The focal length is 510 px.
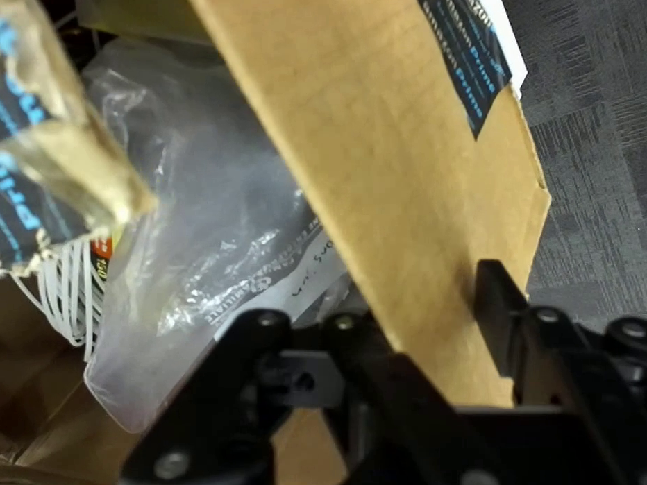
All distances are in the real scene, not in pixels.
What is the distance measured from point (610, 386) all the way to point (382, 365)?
0.139 ft

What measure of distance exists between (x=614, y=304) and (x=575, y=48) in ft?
2.388

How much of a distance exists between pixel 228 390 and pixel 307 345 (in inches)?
1.17

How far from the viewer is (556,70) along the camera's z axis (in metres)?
1.138

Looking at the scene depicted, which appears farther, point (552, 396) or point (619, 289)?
point (619, 289)

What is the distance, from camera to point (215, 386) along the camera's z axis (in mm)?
100

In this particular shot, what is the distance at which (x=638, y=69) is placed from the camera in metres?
1.062

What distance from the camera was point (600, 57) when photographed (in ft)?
3.550

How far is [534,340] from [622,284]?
1.456m

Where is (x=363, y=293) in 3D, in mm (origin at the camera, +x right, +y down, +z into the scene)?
(10, 13, 132)

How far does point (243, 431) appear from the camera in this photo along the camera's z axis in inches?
3.63

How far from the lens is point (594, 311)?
1.440 meters

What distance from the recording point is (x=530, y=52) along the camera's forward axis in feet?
3.750

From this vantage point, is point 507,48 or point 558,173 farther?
point 558,173

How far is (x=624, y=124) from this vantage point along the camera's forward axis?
1133 mm

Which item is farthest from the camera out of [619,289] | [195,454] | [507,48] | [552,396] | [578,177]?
[619,289]

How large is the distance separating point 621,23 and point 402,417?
1226 millimetres

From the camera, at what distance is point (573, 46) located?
3.593ft

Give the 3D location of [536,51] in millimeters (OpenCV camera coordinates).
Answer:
(485, -436, 1136)

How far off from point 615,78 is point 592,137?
0.472 feet

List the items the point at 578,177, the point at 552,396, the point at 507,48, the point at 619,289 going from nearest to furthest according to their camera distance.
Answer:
the point at 552,396 < the point at 507,48 < the point at 578,177 < the point at 619,289

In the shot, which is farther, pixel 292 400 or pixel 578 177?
pixel 578 177

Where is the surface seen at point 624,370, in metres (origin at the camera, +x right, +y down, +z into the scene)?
(0.058, 0.025, 0.095)
